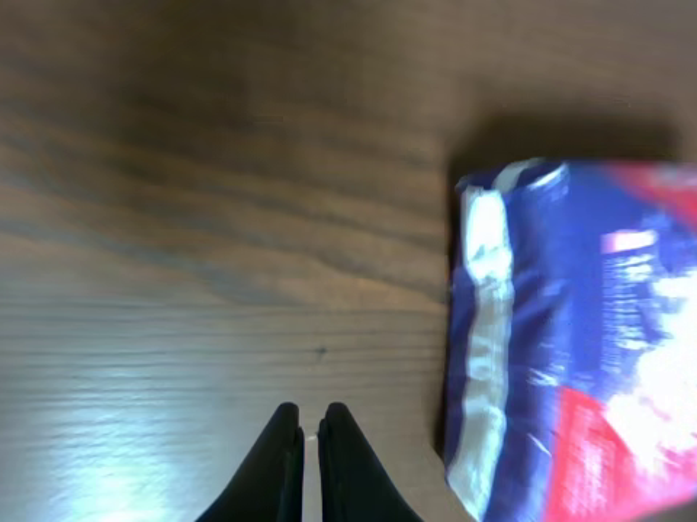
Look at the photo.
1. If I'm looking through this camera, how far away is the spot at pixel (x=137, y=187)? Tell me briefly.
About 5.5 in.
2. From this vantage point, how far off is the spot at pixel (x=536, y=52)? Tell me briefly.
I'd say 7.5 in.
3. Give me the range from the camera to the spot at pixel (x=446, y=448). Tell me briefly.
Around 7.5 in.
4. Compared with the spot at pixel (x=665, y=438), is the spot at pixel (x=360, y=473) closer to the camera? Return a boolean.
True
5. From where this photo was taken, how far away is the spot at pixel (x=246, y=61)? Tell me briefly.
5.8 in from the camera.
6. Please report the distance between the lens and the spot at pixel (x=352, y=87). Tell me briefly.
6.4 in, roughly.
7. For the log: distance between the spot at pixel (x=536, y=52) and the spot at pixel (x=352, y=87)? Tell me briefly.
About 3.2 in.
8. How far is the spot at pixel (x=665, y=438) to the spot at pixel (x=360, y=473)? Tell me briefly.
Around 5.8 in, point to point.
